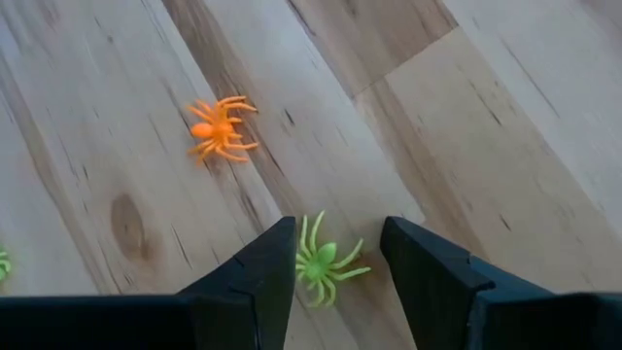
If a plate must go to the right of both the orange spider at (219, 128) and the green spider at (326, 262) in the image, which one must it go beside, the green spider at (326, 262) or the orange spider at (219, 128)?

the green spider

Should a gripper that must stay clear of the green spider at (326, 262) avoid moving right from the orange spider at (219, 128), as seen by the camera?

yes

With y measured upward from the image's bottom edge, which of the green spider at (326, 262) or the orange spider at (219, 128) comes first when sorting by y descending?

the orange spider

